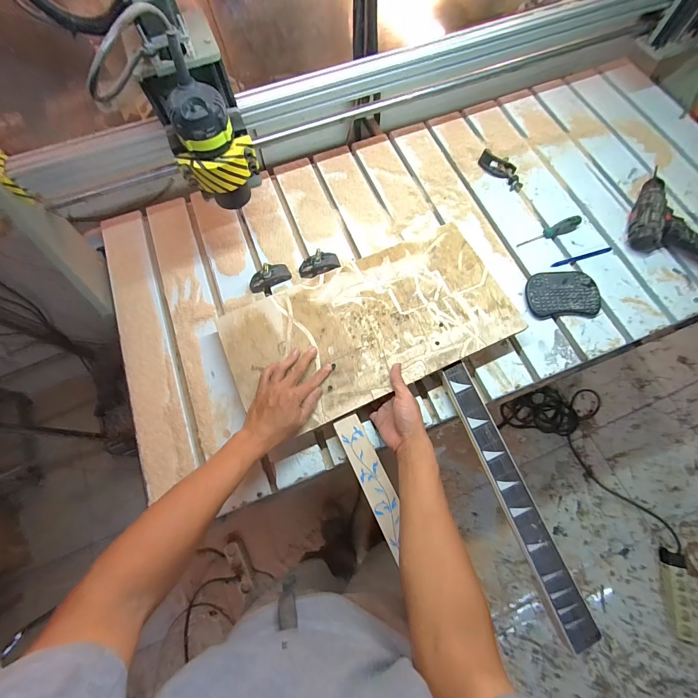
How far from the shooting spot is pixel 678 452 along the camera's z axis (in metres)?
1.259

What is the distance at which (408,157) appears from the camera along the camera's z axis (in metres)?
0.776

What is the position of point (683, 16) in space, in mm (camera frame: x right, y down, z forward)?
(690, -687, 665)

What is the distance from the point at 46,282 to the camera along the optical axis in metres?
1.003

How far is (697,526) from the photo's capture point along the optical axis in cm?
118.4

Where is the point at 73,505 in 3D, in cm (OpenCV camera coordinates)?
(-108.4, 61.7, 127.0)

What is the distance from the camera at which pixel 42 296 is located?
102.6cm

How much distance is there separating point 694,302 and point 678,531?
3.512ft

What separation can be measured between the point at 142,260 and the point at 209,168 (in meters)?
0.353

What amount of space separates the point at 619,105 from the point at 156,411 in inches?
50.23

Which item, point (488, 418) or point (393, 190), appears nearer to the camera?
point (488, 418)

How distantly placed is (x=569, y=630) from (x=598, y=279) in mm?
634

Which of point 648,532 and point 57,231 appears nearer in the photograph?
point 57,231

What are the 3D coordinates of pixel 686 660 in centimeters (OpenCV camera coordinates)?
(111.3, 102.8, 106.2)

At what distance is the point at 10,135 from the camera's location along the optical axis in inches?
33.33

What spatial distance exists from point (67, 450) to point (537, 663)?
1.885 metres

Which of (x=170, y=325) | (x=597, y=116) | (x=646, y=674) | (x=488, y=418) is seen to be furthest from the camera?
(x=646, y=674)

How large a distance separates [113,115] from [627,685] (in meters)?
2.373

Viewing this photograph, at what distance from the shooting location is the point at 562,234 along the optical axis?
699 mm

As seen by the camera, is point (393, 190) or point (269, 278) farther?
point (393, 190)

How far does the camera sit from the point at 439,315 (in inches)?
23.31

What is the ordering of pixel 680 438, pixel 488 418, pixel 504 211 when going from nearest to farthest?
pixel 488 418, pixel 504 211, pixel 680 438

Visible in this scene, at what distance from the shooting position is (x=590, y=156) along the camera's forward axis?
30.62 inches
